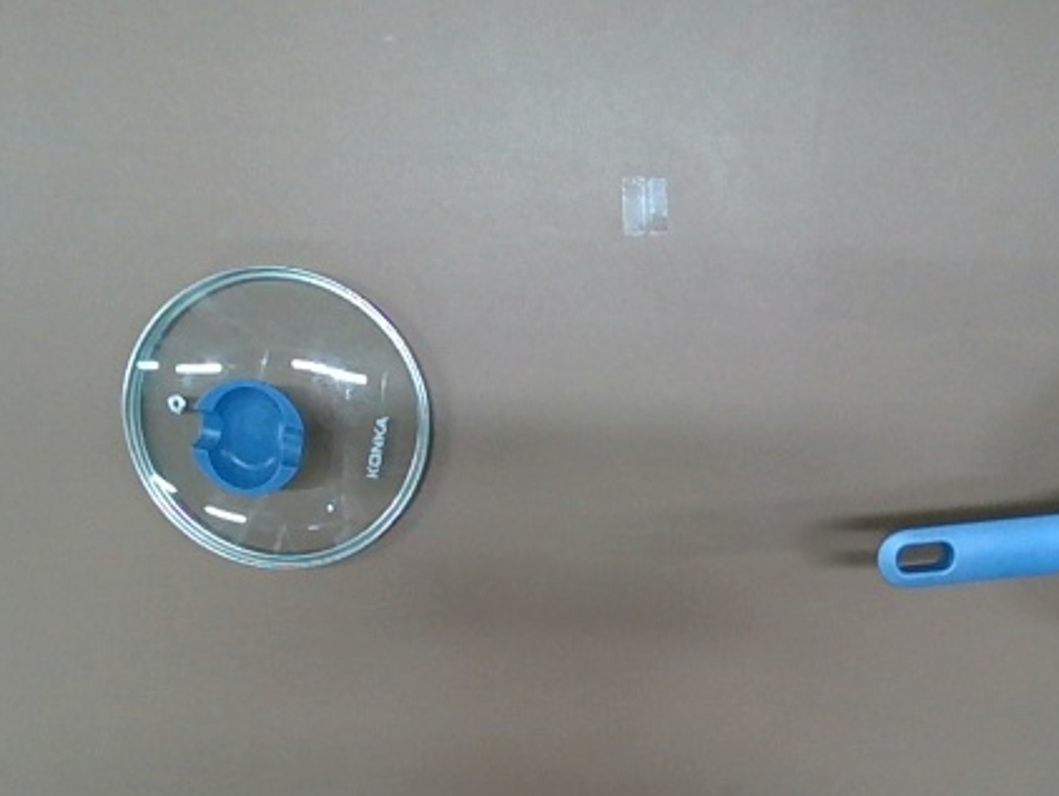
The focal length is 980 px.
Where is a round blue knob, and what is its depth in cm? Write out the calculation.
Position in the image: (249, 445)
Edges: (248, 380), (248, 493)
Size in pixels = 493 - 380 = 113 px
Real size ≈ 5.8 cm
Depth = focal length * real size / size in pixels = 980 * 5.8 / 113 = 50.3 cm
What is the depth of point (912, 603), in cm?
57.3
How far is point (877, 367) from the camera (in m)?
0.54
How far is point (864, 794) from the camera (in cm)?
59.7
